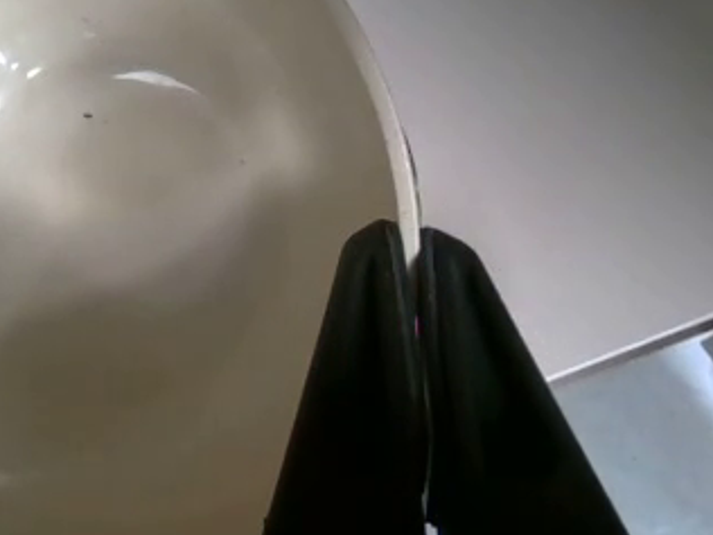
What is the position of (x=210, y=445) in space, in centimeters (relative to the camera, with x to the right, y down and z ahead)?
(-3.4, 4.2, 17.1)

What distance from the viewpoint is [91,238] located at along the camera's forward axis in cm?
18.9

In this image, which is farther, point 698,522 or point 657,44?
point 698,522

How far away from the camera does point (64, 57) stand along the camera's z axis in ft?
0.591

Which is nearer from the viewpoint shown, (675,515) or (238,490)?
(238,490)

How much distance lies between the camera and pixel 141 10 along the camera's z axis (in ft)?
0.555

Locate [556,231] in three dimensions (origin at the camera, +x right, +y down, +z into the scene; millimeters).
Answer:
(54, -10, 198)

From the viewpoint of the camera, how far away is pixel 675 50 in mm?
196

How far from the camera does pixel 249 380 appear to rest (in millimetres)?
172

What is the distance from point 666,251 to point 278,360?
103mm

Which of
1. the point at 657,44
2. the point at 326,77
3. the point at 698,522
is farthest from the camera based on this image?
the point at 698,522

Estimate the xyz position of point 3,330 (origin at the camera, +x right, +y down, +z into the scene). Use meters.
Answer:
(-0.089, 0.016, 0.185)

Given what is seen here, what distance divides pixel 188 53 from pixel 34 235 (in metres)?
0.062

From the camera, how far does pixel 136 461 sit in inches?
6.90

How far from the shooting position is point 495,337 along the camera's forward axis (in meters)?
0.097

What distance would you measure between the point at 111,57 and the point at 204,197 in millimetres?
41

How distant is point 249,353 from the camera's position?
0.174m

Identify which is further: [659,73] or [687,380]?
[687,380]

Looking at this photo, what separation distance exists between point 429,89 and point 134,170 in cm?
8.8

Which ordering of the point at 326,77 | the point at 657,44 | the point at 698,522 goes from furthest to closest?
the point at 698,522 > the point at 657,44 > the point at 326,77

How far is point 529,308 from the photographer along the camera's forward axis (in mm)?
197

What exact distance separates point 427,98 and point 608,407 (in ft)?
1.348

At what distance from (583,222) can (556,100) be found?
0.117 ft
